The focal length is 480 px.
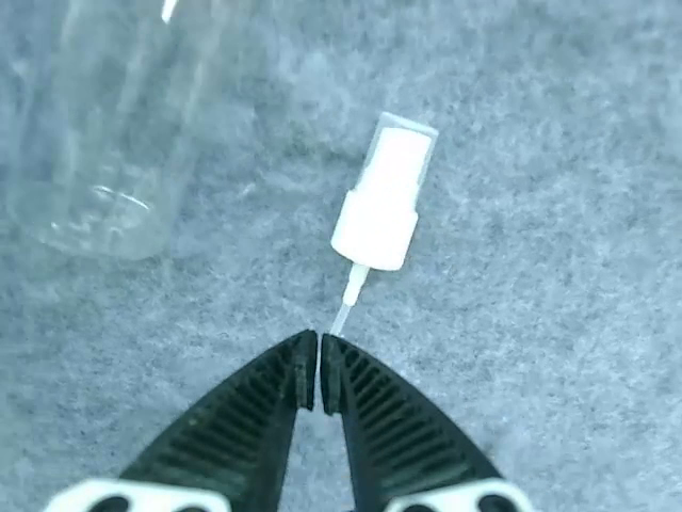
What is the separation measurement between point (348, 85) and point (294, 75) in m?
0.016

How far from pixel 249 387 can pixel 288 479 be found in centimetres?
11.0

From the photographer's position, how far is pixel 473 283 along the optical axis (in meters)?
0.160

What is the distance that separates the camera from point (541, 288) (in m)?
0.160

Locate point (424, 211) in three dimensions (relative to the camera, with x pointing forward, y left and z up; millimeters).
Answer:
(152, -23, 14)

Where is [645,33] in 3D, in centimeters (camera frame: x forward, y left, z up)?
(13.0, -7.9, 6.1)

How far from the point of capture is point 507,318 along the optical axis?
0.165 meters

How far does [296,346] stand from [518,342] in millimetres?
86

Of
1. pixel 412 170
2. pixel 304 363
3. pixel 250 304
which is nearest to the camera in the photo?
pixel 304 363

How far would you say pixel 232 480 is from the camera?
79 mm

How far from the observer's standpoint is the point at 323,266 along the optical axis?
6.31 inches

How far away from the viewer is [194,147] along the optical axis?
14.7 centimetres

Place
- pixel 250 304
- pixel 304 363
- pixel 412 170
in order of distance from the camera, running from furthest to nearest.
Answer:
pixel 250 304 → pixel 412 170 → pixel 304 363

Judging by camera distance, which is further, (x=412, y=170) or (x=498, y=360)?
(x=498, y=360)

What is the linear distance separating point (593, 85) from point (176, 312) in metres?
0.150

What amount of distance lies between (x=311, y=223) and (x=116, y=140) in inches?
2.54

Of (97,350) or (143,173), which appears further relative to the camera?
(97,350)

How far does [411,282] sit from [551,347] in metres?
0.055

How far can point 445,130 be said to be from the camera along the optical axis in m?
0.142

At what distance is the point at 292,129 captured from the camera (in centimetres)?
14.3

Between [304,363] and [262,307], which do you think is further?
[262,307]

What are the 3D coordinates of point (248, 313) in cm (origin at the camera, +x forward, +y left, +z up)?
(16.8, 3.7, -2.0)

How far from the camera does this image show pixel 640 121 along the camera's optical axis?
0.456 ft
